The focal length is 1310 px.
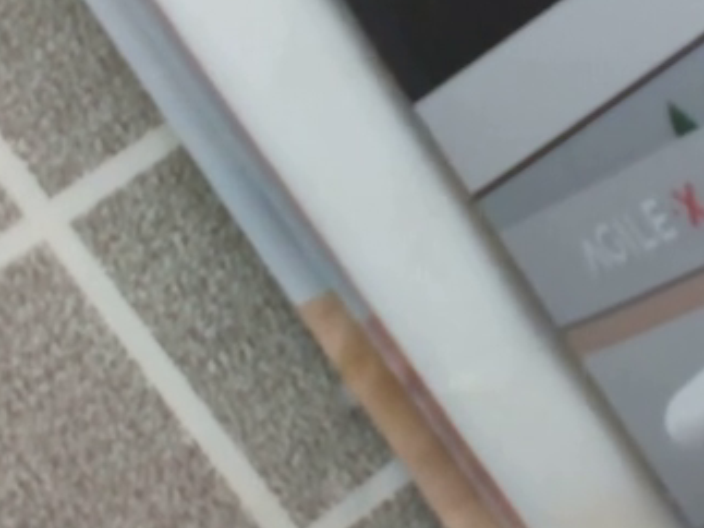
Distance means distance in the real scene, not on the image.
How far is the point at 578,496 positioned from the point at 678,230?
27mm

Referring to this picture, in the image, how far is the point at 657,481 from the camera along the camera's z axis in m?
0.13

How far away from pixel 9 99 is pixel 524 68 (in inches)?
1.92

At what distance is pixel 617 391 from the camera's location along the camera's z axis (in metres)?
0.13

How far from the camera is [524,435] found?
0.410 ft

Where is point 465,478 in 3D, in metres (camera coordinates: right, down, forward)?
(0.011, 0.021, 0.129)

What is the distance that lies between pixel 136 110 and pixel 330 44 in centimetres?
2.1

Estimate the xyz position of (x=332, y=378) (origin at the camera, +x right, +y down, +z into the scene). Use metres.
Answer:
(-0.002, 0.011, 0.131)

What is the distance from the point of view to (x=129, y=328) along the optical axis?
127 mm

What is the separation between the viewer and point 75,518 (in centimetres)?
12.4

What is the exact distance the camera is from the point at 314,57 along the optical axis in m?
0.12

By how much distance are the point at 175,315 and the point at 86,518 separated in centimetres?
2.1

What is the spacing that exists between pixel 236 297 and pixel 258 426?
0.042ft

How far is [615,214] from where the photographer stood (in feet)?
0.41

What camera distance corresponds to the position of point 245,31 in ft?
0.40

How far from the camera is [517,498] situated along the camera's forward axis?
12.5 cm

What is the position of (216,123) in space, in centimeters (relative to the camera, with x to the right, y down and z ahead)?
(-1.3, -1.3, 12.4)
